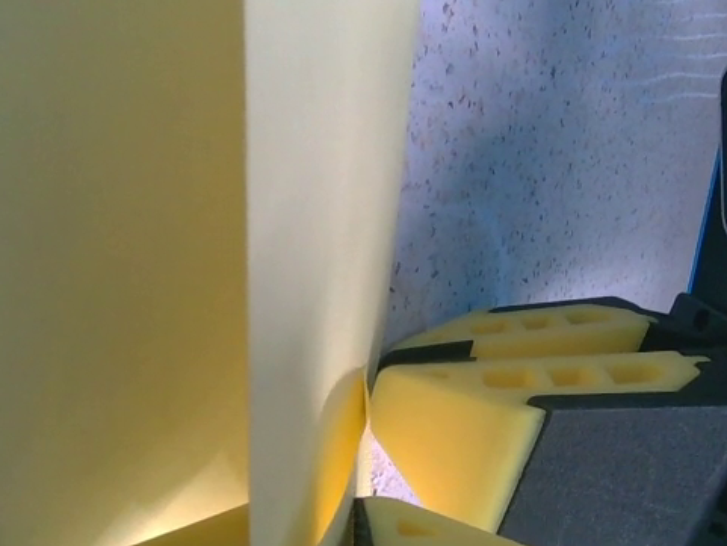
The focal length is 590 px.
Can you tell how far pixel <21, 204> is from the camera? It's roughly 7.0 centimetres from the lens.
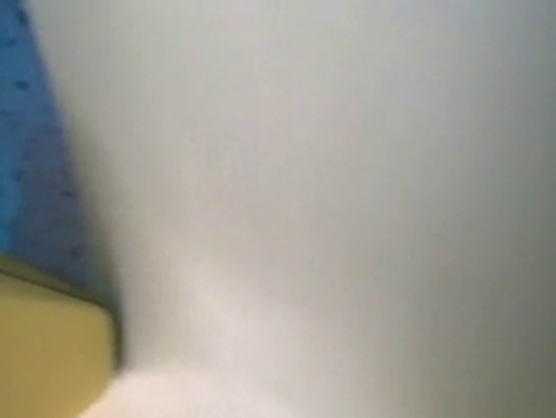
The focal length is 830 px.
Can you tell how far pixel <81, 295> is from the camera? It's roughly 14.2 centimetres from the lens.
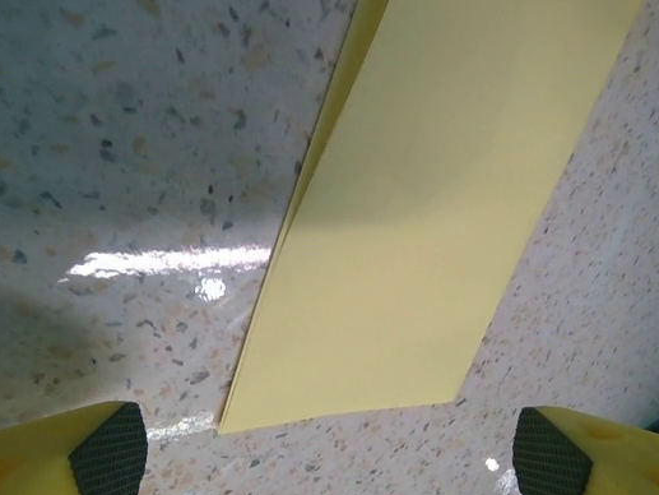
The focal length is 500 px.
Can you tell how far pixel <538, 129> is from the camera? It's roughly 14.5 centimetres from the lens.
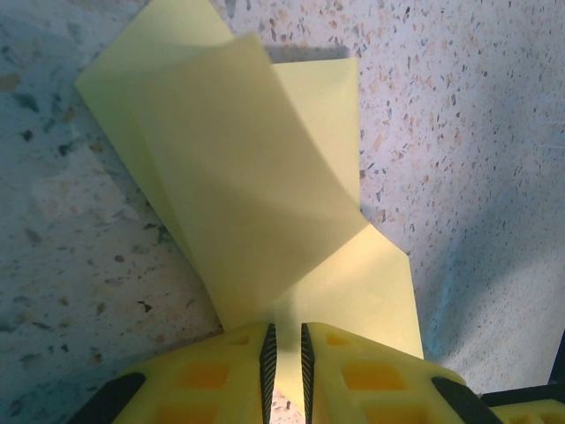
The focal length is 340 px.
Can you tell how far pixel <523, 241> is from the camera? It's roughly 24.2 centimetres from the lens.
